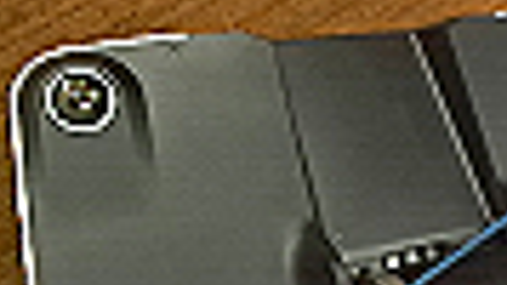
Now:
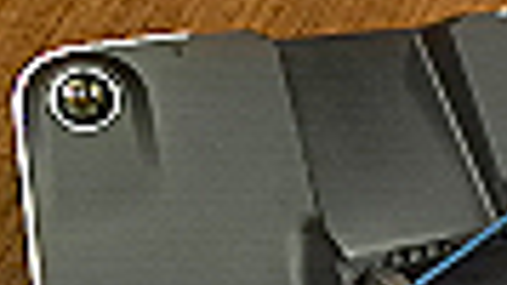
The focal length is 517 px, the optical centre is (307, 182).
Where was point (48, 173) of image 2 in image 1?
moved
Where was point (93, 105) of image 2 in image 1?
moved
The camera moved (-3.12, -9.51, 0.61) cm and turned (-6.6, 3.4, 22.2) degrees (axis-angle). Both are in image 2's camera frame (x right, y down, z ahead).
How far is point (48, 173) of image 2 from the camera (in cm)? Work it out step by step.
In image 1: it moved, so can't triangulate
Depth by eye ≈ 40.6 cm
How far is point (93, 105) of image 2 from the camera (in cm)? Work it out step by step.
In image 1: it moved, so can't triangulate
Depth by eye ≈ 42.3 cm
